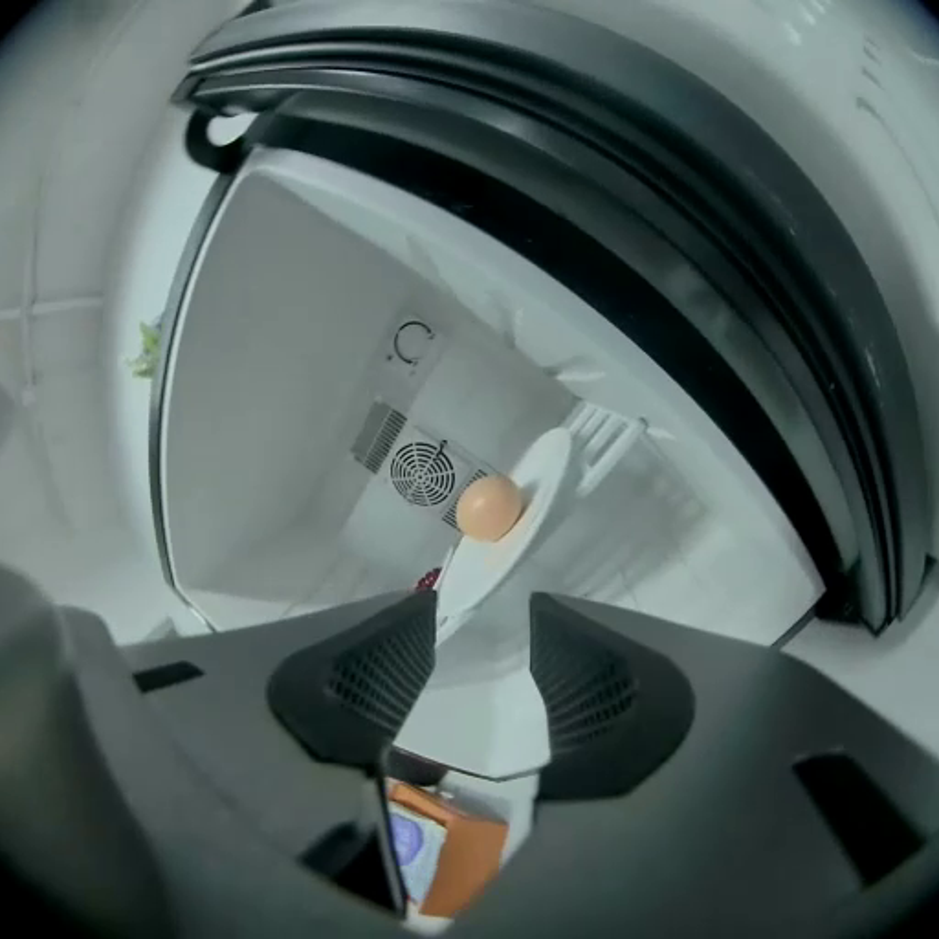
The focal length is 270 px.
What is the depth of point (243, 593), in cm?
23.3
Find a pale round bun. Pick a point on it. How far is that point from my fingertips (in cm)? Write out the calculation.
Where the fingertips would meet: pixel (464, 591), depth ≈ 10.7 cm
Pale round bun: pixel (488, 505), depth ≈ 17.2 cm
Forward = object depth - fingertip depth = 17.2 - 10.7 = 6.5 cm
Right of the fingertips ≈ 1.1 cm
Down from the fingertips ≈ -2.6 cm
Distance = sqrt(forward^2 + right^2 + down^2) = sqrt(6.5^2 + 1.1^2 + (-2.6)^2) = 7.1 cm
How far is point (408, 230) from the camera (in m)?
0.083
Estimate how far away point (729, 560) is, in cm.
17.5
